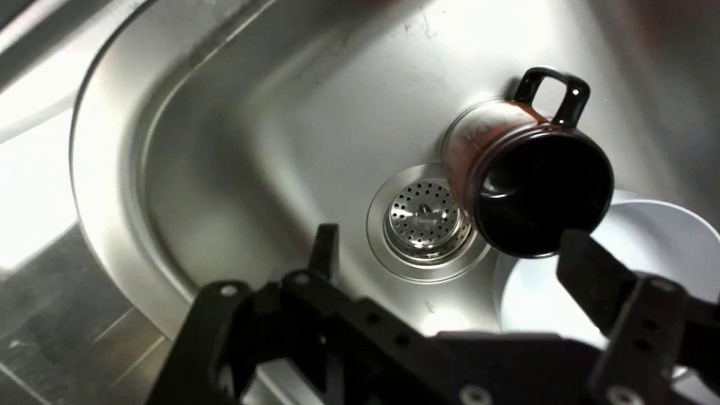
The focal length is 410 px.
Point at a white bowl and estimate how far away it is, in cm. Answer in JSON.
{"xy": [658, 241], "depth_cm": 37.0}
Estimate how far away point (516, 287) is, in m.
0.363
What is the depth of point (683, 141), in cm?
34.1
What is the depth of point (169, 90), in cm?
18.9
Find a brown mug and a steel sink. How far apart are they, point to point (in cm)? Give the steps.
Brown mug: at (542, 194), depth ≈ 30.1 cm
Steel sink: at (337, 141), depth ≈ 32.8 cm
Gap in the image plane ≈ 15.7 cm
Depth gap = 32.8 - 30.1 = 2.7 cm
Distance = √(gap in the image plane² + depth gap²) = √(15.7² + 2.7²) = 15.9 cm
